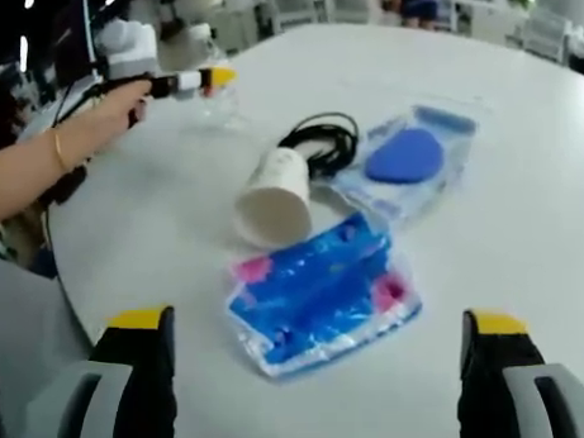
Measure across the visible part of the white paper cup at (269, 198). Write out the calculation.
Actual size ≈ 5.8 cm
Edge pixels: (237, 201), (308, 196)
Size in pixels = √((308 - 237)² + (201 - 196)²) = 71 px
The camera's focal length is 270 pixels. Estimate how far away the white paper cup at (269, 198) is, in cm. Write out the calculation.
Depth = focal length × actual size / size in pixels = 270 × 5.8 / 71 = 22.1 cm
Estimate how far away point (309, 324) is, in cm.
18.5
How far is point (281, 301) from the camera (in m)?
0.178
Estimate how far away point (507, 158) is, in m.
0.288
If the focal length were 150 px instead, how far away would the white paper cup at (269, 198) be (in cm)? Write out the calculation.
Depth = focal length × actual size / size in pixels = 150 × 5.8 / 71 = 12.3 cm
